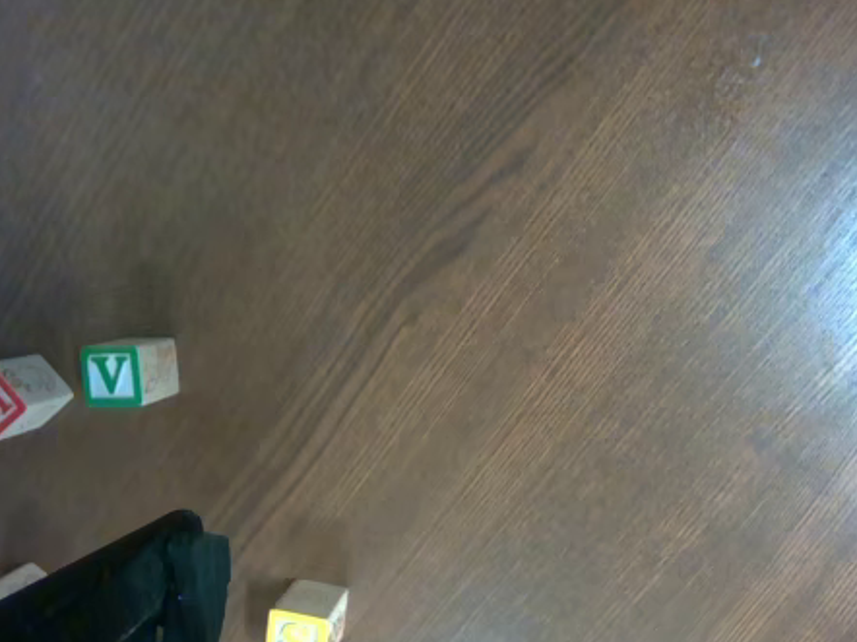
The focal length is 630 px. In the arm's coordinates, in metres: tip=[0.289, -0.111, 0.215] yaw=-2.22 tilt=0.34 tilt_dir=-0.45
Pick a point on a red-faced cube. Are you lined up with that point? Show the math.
Red-faced cube: at (12, 392)
Going straight down, the gripper lands at: (550, 347)
Error right in the picture ≈ -0.266 m
Error up in the picture ≈ -0.022 m
Picture right, in the arm's axes = (cos(yaw), sin(yaw)) = (cos(-2.22), sin(-2.22)) = (-0.605, -0.797)
Picture up, in the arm's axes = (-sin(yaw), cos(yaw)) = (0.797, -0.605)
Move = error right · picture right + error up · picture up = -0.266 · (-0.605, -0.797) + (-0.022) · (0.797, -0.605) = (0.143, 0.225) m
Target = tip + move = (0.289, -0.111) + (0.143, 0.225) = (0.432, 0.114) m
Length of the move = √(0.143² + 0.225²) = 0.267 m
Lined up (within 0.02 m)? 0.267 ≥ 0.02, so no
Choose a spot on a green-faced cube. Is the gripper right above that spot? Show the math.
Green-faced cube: at (128, 367)
Going straight down, the gripper lands at: (550, 347)
Error right in the picture ≈ -0.203 m
Error up in the picture ≈ -0.009 m
Picture right, in the arm's axes = (cos(yaw), sin(yaw)) = (cos(-2.22), sin(-2.22)) = (-0.605, -0.797)
Picture up, in the arm's axes = (-sin(yaw), cos(yaw)) = (0.797, -0.605)
Move = error right · picture right + error up · picture up = -0.203 · (-0.605, -0.797) + (-0.009) · (0.797, -0.605) = (0.116, 0.167) m
Target = tip + move = (0.289, -0.111) + (0.116, 0.167) = (0.405, 0.056) m
Length of the move = √(0.116² + 0.167²) = 0.203 m
Lined up (within 0.02 m)? 0.203 ≥ 0.02, so no
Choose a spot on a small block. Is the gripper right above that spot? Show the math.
Small block: at (311, 609)
Going straight down, the gripper lands at: (550, 347)
Error right in the picture ≈ -0.119 m
Error up in the picture ≈ -0.133 m
Picture right, in the arm's axes = (cos(yaw), sin(yaw)) = (cos(-2.22), sin(-2.22)) = (-0.605, -0.797)
Picture up, in the arm's axes = (-sin(yaw), cos(yaw)) = (0.797, -0.605)
Move = error right · picture right + error up · picture up = -0.119 · (-0.605, -0.797) + (-0.133) · (0.797, -0.605) = (-0.034, 0.175) m
Target = tip + move = (0.289, -0.111) + (-0.034, 0.175) = (0.255, 0.064) m
Length of the move = √((-0.034)² + 0.175²) = 0.178 m
Lined up (within 0.02 m)? 0.178 ≥ 0.02, so no
